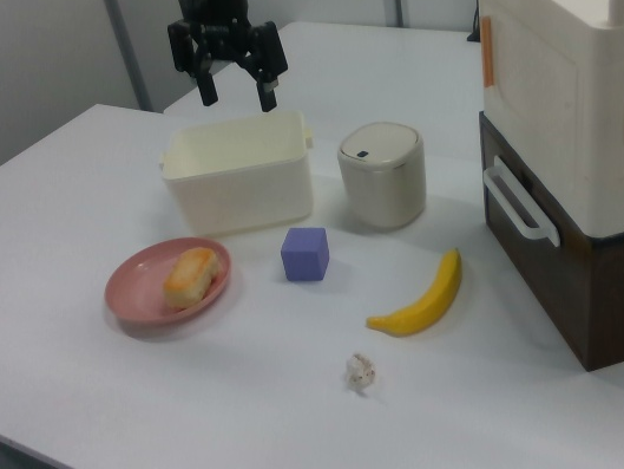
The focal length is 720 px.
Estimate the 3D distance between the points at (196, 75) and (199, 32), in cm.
5.8
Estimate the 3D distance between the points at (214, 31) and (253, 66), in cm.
6.1
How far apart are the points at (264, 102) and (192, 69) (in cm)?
10.5
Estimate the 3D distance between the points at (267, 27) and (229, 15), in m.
0.043
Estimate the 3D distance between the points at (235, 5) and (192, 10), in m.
0.046
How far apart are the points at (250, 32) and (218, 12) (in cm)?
4.1
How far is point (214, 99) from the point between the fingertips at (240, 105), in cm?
4.3
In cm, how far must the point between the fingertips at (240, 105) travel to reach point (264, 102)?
5.2
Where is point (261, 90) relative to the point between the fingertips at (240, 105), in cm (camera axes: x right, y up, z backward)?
3.3, 1.3, 4.4
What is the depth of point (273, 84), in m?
0.838
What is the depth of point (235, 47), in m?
0.816
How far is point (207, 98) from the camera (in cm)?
88.6
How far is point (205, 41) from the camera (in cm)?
82.5
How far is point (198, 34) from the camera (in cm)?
83.6
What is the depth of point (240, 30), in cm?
80.5
